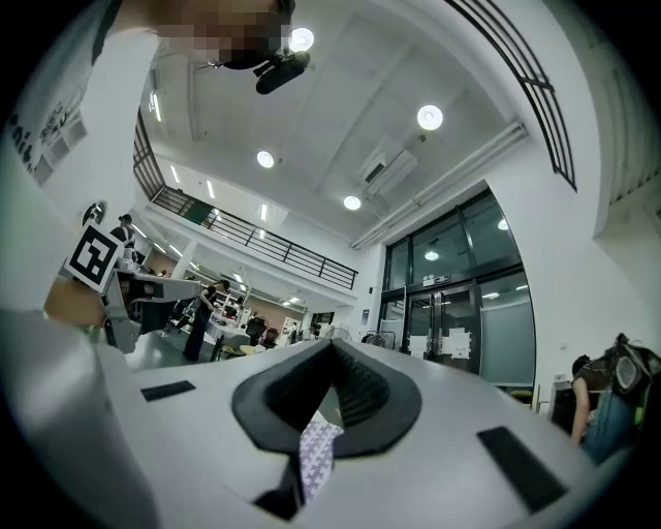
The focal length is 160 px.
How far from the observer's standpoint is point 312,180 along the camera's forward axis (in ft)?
15.35

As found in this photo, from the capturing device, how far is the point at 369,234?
5254mm

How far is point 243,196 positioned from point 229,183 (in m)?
0.64

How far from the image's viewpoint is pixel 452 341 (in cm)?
236.9

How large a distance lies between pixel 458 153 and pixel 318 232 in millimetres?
4887

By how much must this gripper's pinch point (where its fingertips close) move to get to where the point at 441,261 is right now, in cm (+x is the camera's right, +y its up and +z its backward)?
(256.2, 6.4, -312.7)

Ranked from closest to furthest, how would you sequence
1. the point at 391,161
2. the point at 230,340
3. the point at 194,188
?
the point at 230,340, the point at 391,161, the point at 194,188

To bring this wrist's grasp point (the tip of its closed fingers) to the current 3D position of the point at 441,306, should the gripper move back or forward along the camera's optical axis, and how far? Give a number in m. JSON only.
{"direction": "forward", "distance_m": 2.774}

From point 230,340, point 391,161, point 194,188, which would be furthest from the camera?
point 194,188

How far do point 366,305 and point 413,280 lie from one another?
159.5 centimetres

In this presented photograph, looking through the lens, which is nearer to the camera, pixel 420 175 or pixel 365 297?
pixel 420 175

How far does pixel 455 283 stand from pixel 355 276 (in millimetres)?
3422

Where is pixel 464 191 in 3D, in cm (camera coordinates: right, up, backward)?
(301.9, 162.4, -277.0)

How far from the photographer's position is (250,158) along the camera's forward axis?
4260 millimetres

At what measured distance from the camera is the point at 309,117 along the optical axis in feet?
10.08

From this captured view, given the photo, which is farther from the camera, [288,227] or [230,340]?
[288,227]

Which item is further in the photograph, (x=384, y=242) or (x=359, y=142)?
(x=384, y=242)

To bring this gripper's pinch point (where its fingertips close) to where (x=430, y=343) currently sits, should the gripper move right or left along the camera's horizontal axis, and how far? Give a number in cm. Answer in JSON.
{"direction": "right", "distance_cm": 206.0}

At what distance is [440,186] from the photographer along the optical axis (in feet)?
10.36

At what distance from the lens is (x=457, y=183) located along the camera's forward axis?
9.600 feet

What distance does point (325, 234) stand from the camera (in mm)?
5815

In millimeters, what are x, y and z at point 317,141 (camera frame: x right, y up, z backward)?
(-406, 3291, -3600)

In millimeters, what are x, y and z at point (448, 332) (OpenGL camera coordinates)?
(2294, -1380, -2517)

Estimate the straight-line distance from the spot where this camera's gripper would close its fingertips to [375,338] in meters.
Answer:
4.03

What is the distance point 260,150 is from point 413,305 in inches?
246.70

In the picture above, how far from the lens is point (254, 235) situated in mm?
4702

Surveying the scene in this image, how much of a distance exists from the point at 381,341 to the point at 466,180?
4370mm
